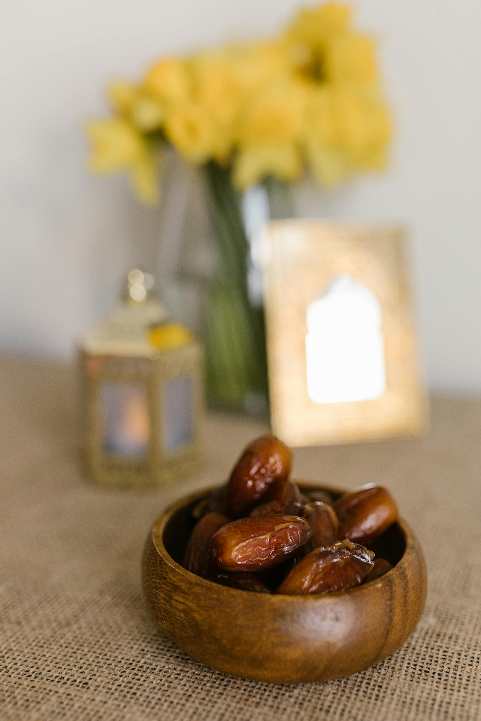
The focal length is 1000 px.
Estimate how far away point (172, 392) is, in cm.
61.6
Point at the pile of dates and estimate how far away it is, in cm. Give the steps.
Pixel: (286, 530)
Endpoints: (195, 524), (378, 536)
Span in pixels = sqrt((378 - 195)**2 + (536 - 524)**2) = 183 px
True span ~ 7.9 cm
Distance = focal length * true span / span in pixels = 1000 * 7.9 / 183 = 43.2 cm
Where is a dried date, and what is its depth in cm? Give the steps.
Pixel: (329, 569)
Endpoints: (275, 591), (373, 554)
Span in pixels = sqrt((373 - 275)**2 + (591 - 554)**2) = 105 px
True span ~ 4.2 cm
Distance = focal length * true span / span in pixels = 1000 * 4.2 / 105 = 40.0 cm
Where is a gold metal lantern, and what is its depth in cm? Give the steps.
Pixel: (139, 394)
Endpoints: (137, 269), (141, 485)
Span in pixels = sqrt((141 - 137)**2 + (485 - 269)**2) = 216 px
True span ~ 13.2 cm
Distance = focal length * true span / span in pixels = 1000 * 13.2 / 216 = 61.1 cm
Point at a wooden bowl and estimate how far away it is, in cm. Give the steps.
Pixel: (283, 618)
Endpoints: (146, 598), (417, 622)
Span in pixels = sqrt((417 - 146)**2 + (622 - 598)**2) = 272 px
True span ~ 10.8 cm
Distance = focal length * true span / span in pixels = 1000 * 10.8 / 272 = 39.7 cm
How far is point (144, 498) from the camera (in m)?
0.60
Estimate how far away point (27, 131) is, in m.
0.95
